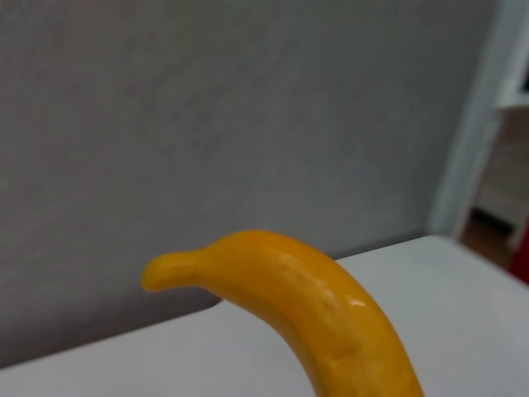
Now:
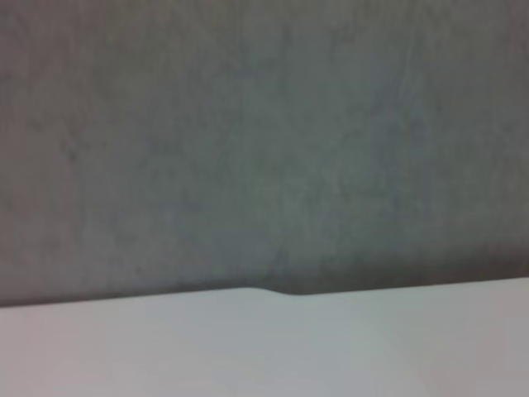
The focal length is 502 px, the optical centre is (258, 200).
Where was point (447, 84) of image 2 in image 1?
[78, 131]
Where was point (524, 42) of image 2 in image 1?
[156, 86]
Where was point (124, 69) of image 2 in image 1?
out of view
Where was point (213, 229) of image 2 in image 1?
out of view
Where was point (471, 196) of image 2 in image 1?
[130, 233]
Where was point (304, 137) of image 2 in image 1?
out of view
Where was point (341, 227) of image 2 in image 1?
out of view
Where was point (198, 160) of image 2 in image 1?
out of view
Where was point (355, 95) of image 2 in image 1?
out of view
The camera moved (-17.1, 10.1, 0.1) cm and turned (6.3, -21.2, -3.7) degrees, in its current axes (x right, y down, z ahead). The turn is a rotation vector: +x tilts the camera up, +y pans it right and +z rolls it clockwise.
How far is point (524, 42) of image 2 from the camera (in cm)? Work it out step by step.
Same point in image 1: (156, 86)
Lens distortion: small
Corrected for the turn = (156, 86) rotated by (-6.3, 21.2, 3.7) degrees = (350, 144)
Disparity in x = 350 - 524 = -174 px
Pixels from centre = 350 - 258 = 92 px
Depth = (focal length × move right - pixels from centre × move ahead) / disparity = (502 × (-17.1) - 92 × 0.1) / (-174) = (-8584.2 - 9.2) / (-174) = -8593.4 / (-174) = 49.4 cm
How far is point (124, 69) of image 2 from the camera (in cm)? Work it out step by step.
Same point in image 1: out of view, so can't triangulate
Estimated depth ≈ 46.0 cm
